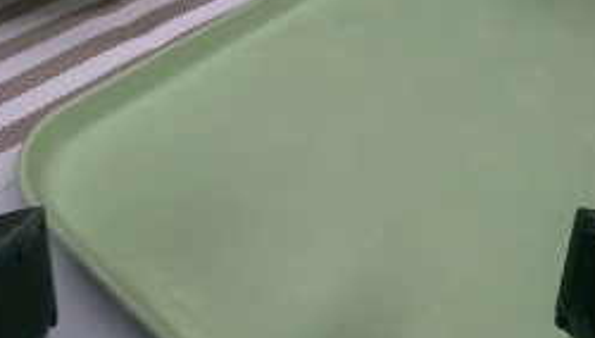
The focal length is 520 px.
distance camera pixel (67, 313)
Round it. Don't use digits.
Six inches

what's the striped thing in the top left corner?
Looks like a woven mat or cloth

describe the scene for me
A pale green tray with a raised rim and rounded corner fills most of the view, and nothing is visible on it. Brown-and-white striped material lies beyond its upper left edge, with a light grey surface at the lower left. Dark gripper fingers show at the lower left and right edges.

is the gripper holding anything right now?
No, nothing between the fingers

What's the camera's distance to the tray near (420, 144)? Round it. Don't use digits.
Nine inches

